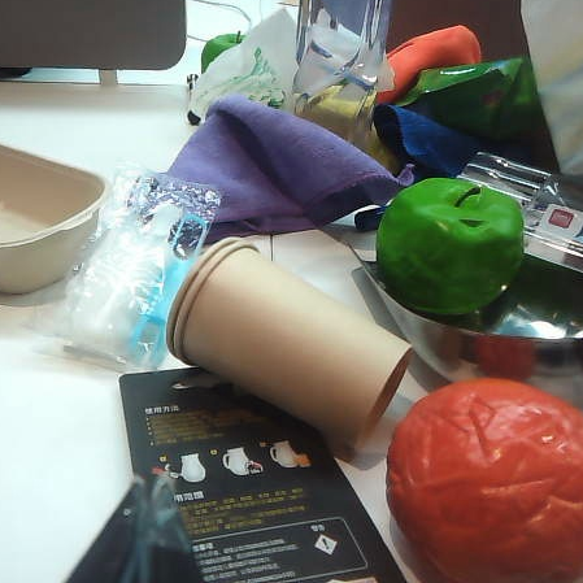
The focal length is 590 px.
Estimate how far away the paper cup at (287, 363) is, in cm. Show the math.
Real span ≈ 5.7 cm
Opposite edges: (265, 401), (329, 297)
Span in the image = √((329 - 265)² + (401 - 297)²) = 122 px
Depth = focal length · real span / span in the image = 590 · 5.7 / 122 = 27.6 cm
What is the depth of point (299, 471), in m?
0.260
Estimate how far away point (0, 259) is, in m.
0.349
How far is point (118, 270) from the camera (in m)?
0.332
